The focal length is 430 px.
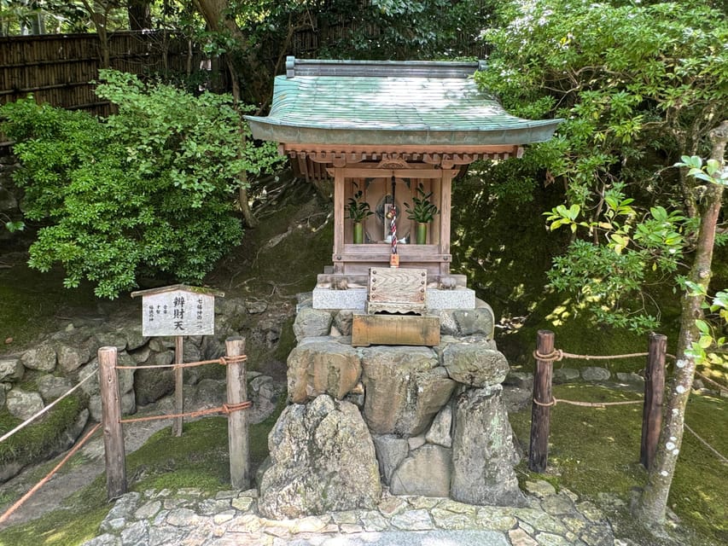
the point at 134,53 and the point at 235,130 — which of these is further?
the point at 134,53

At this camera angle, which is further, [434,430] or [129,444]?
[129,444]

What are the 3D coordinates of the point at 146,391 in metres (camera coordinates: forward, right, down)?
(6.44, -3.27, 1.77)

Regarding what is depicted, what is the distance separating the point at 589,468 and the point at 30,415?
6.71m

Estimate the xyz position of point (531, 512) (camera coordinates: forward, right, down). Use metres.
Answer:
(3.85, 1.50, 2.15)

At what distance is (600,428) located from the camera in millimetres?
5117

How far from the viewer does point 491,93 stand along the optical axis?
5477mm

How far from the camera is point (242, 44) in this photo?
846 cm

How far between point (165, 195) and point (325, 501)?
487 cm

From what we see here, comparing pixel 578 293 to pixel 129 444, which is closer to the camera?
pixel 129 444

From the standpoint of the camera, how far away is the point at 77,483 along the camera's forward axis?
16.2ft

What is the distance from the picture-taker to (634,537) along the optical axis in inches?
140

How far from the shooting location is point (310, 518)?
149 inches

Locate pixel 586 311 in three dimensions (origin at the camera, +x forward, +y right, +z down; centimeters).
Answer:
(708, 368, 64)

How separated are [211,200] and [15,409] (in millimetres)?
3733

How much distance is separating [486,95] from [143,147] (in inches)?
188

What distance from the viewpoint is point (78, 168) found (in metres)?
6.04

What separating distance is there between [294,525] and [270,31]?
856 centimetres

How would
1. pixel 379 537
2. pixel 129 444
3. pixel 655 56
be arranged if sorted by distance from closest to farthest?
pixel 379 537, pixel 655 56, pixel 129 444

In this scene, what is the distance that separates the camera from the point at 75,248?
5.68 m

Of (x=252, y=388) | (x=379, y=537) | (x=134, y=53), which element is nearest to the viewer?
(x=379, y=537)

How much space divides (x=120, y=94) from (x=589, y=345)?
7849 mm

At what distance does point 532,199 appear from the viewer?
7320 mm
